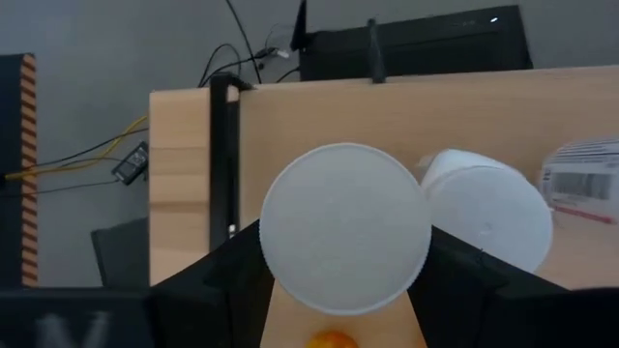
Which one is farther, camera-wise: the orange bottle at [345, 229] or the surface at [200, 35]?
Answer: The surface at [200, 35].
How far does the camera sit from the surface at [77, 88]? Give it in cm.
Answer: 144.4 cm.
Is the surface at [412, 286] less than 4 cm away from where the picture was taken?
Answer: No.
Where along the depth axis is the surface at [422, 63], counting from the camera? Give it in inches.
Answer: 25.4 in.
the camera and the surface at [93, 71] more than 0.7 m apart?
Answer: Yes.
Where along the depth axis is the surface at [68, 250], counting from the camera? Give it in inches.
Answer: 57.0 in.
